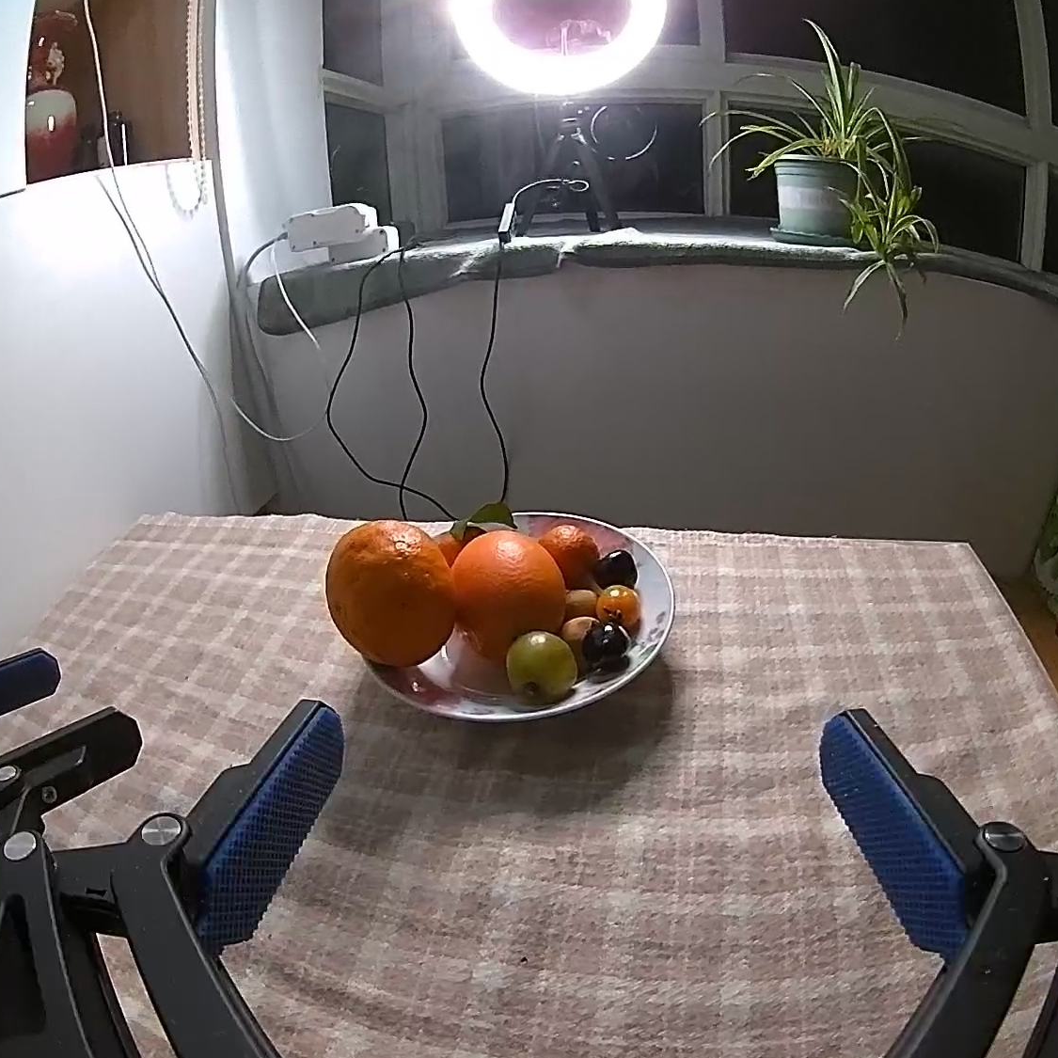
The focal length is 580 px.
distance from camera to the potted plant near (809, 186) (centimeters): 54.4
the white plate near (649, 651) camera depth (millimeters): 283
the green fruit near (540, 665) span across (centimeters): 3.4
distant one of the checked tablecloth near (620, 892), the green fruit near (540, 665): green fruit
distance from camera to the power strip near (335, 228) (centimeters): 60.6
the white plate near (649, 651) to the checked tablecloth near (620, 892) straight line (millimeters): 120
